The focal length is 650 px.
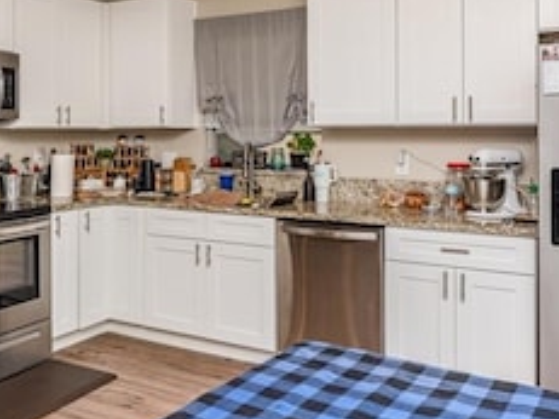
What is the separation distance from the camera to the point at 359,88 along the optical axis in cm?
374

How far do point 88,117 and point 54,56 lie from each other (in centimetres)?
51

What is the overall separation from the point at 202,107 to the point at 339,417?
339 centimetres

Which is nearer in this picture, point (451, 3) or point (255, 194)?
point (451, 3)

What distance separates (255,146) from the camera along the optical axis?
4428 millimetres

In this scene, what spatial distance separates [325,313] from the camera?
3608mm

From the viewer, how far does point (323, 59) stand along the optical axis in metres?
3.83

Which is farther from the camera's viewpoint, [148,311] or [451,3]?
[148,311]

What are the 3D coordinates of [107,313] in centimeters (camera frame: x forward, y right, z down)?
(429, -116, 67)

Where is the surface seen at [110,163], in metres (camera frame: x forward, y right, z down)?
(4.68, -1.27, -0.36)

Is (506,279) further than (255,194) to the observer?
No

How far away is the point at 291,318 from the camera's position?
370 cm

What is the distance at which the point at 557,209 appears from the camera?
9.65 ft

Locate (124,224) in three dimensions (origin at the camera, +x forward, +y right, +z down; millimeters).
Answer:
(4260, -1047, 81)

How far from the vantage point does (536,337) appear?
3.11 meters

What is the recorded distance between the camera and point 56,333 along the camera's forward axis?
3911 millimetres

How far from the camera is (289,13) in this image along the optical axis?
4188mm

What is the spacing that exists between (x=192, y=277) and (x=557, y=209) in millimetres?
2105

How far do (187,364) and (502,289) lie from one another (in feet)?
6.02

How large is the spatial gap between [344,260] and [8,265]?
1.85 metres

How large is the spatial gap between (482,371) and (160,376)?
1699 millimetres
